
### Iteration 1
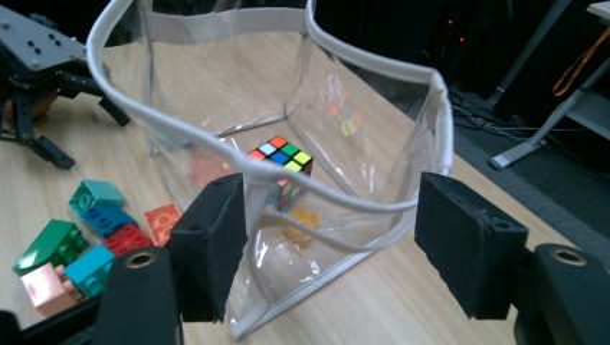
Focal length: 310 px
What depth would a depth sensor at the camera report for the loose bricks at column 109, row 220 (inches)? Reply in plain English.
It's 11.1 inches away.
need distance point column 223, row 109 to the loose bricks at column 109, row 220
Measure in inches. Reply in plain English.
I'd say 9.4 inches.
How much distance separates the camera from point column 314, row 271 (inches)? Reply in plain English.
Depth: 12.5 inches.

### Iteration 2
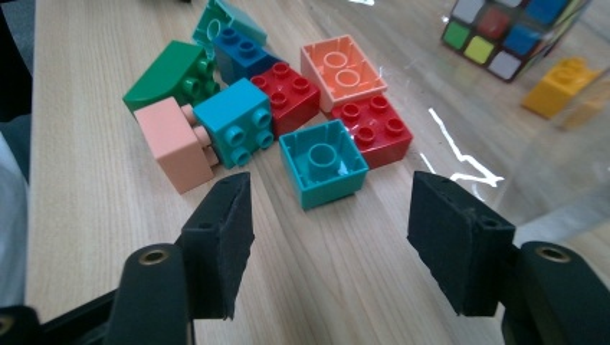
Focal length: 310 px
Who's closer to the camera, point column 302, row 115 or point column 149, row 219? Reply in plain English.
Looks like point column 149, row 219.
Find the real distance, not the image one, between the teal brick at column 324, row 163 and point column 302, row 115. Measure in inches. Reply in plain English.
Around 1.4 inches, point to point.
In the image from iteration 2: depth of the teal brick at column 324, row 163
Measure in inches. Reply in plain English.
About 6.0 inches.
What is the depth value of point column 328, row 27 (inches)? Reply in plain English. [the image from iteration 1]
It's 66.4 inches away.

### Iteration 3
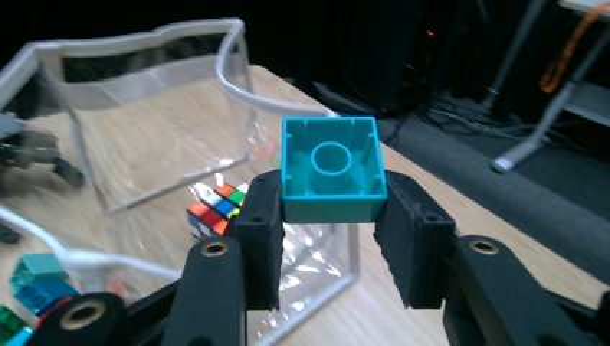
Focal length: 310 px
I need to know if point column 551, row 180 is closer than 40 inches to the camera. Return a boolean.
false

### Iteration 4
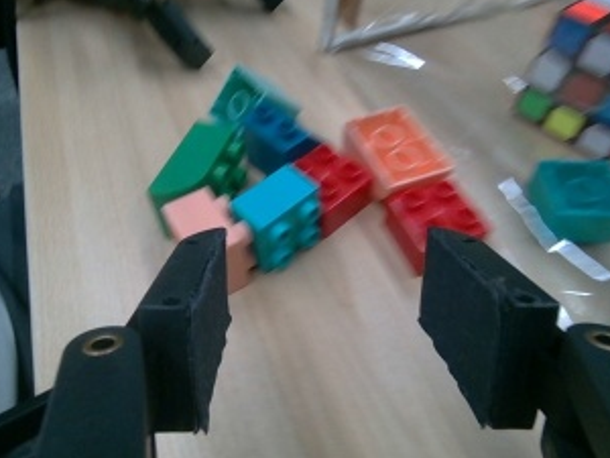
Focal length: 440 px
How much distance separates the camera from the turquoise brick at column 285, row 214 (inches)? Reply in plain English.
Its depth is about 6.8 inches.
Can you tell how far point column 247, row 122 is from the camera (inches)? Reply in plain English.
The depth is 8.1 inches.
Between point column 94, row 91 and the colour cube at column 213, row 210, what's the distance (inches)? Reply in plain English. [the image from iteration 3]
roughly 5.8 inches
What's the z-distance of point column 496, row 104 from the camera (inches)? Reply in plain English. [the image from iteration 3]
Approximately 75.5 inches.
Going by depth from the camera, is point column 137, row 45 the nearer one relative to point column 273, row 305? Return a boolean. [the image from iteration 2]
false
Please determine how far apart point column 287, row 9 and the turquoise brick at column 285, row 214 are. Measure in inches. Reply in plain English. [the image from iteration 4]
About 9.1 inches, straight-line.
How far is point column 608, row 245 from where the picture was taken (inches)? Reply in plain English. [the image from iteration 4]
About 7.9 inches from the camera.
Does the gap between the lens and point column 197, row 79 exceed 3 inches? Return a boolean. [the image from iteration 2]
true
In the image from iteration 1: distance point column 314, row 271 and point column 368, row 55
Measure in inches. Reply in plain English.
8.3 inches or so.
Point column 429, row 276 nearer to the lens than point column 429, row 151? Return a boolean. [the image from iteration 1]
false
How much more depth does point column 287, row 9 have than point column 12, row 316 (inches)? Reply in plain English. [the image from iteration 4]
2.8 inches, approximately.
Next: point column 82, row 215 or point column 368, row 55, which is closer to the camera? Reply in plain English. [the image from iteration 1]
Pretty sure it's point column 368, row 55.
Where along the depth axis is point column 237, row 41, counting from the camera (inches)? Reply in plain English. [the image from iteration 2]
Looks like 6.9 inches.
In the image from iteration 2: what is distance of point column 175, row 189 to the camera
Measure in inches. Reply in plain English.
6.0 inches or so.
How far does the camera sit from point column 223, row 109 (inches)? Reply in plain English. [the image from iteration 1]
Somewhere near 18.4 inches.
